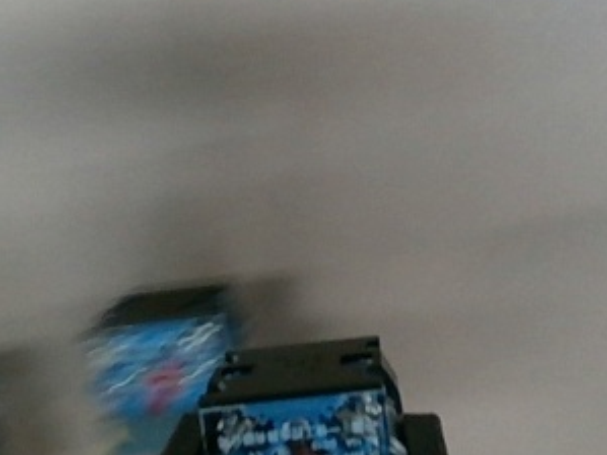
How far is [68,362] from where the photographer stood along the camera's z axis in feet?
0.819

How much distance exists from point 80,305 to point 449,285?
4.34 inches

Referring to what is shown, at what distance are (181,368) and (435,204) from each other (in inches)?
3.24

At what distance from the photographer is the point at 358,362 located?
0.510ft

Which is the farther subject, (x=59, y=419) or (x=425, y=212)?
(x=59, y=419)

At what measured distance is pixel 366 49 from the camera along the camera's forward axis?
20.8 centimetres

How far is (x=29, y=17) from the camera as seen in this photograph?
8.46 inches

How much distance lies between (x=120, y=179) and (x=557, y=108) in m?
0.124

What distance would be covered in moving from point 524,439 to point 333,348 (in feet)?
0.349

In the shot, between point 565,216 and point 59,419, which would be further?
point 59,419

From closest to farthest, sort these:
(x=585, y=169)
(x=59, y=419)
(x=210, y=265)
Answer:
(x=585, y=169) → (x=210, y=265) → (x=59, y=419)

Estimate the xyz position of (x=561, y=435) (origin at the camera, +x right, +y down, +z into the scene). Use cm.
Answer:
(7.9, 6.4, 24.1)

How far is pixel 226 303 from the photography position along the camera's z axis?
228 mm

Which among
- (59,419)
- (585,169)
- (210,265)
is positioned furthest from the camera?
(59,419)

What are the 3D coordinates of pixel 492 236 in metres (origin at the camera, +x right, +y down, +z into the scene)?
(0.054, 0.002, 0.222)

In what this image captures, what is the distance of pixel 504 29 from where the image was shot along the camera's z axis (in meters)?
0.202

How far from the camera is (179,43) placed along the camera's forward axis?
0.699 feet

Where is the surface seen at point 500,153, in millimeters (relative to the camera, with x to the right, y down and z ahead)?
(55, -21, 213)

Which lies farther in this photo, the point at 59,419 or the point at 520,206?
the point at 59,419

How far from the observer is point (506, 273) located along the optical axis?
8.84 inches

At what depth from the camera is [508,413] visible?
23.9 cm

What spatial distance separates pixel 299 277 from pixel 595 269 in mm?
86
